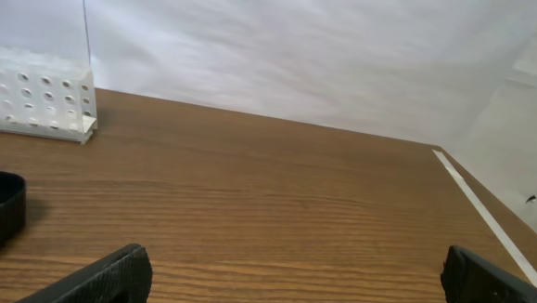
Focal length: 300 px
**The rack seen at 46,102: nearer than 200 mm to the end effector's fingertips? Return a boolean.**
false

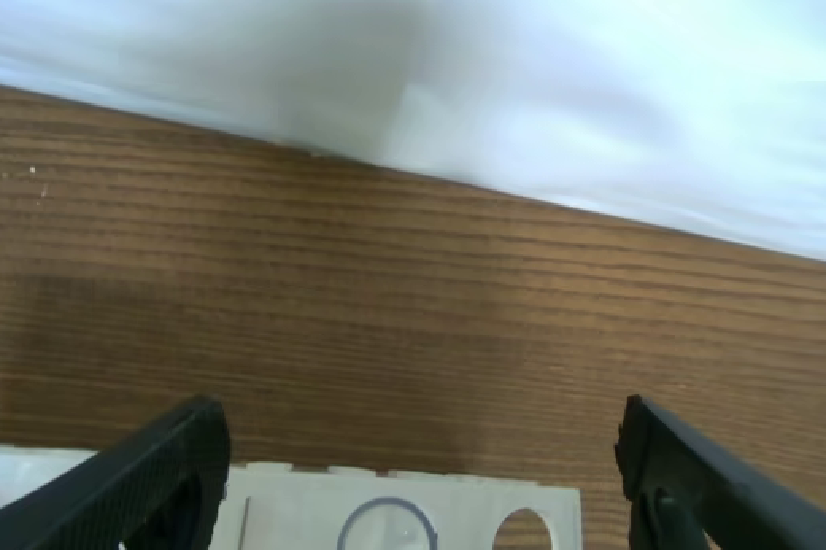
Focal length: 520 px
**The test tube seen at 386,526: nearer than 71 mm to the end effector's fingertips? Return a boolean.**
true

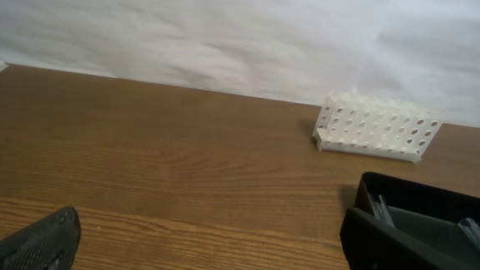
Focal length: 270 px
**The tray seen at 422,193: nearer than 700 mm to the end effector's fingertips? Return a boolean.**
true

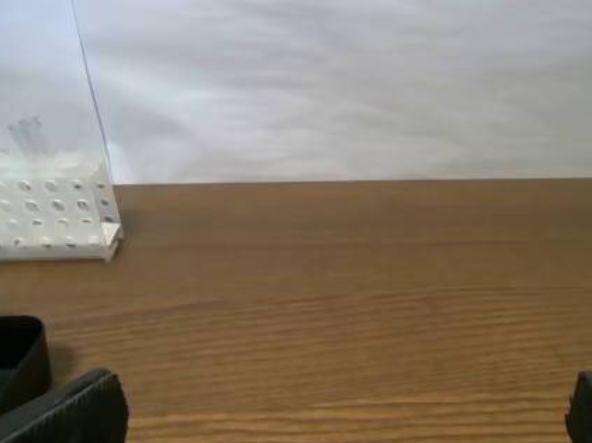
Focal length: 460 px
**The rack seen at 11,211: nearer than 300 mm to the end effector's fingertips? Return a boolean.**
false

